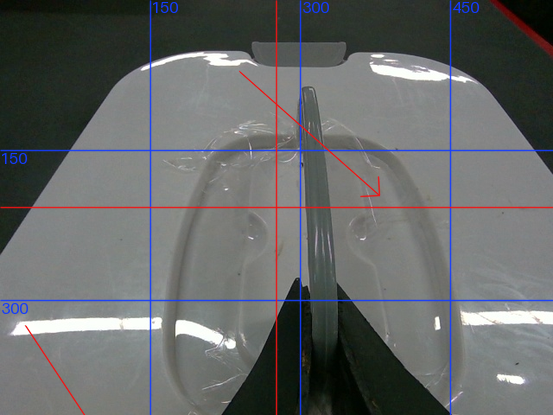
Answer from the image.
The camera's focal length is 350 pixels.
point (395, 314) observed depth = 119 mm
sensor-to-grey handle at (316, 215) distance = 86 mm
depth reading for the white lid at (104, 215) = 141 mm
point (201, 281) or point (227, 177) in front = point (201, 281)
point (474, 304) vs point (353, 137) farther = point (353, 137)
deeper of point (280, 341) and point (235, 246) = point (235, 246)
